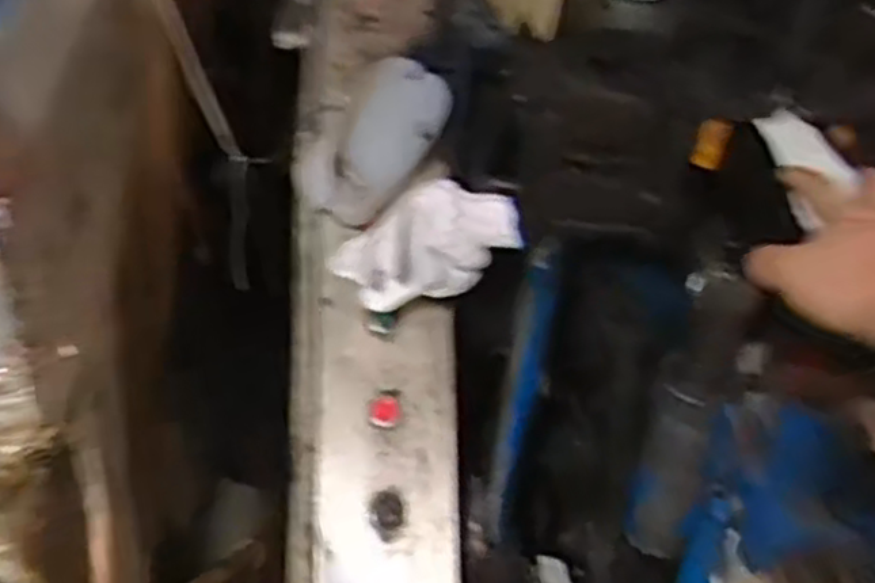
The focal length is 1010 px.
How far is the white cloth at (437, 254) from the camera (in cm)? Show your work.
Edge pixels: (368, 312), (508, 196)
Actual size ≈ 14.6 cm
Size in the image = √((508 - 368)² + (312 - 196)²) = 182 px
Distance from the camera = focal length · actual size / size in the image = 1010 · 14.6 / 182 = 81.0 cm
